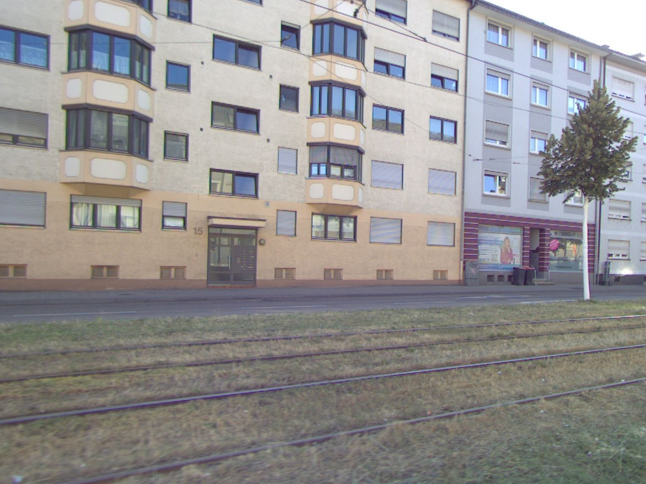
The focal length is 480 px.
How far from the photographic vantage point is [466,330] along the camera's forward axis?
901cm

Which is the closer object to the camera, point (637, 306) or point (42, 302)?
point (42, 302)

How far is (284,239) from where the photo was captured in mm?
22152

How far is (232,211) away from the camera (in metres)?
20.9

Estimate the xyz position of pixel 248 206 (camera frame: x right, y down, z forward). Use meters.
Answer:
(-3.27, -1.52, 21.43)

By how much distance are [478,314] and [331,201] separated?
12184 millimetres

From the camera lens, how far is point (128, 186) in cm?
1918

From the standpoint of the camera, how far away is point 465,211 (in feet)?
88.2

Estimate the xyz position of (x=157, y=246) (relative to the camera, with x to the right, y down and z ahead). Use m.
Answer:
(-6.65, 0.17, 19.80)

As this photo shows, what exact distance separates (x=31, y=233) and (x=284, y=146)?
34.5ft

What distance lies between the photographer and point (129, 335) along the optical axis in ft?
25.3

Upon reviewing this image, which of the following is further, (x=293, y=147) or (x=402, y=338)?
(x=293, y=147)

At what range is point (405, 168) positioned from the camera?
988 inches

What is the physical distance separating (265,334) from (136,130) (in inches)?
548

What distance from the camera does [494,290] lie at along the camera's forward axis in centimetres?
2310

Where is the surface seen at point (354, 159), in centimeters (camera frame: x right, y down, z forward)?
(155, -384, 2327)

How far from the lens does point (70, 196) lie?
61.6ft

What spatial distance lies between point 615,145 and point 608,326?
29.5 feet

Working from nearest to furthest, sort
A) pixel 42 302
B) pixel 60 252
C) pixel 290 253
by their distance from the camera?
pixel 42 302
pixel 60 252
pixel 290 253

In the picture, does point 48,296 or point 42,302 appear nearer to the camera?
point 42,302

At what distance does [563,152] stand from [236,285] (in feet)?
44.2

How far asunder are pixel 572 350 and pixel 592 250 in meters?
28.7

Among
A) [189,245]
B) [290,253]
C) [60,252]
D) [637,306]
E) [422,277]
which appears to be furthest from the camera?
[422,277]
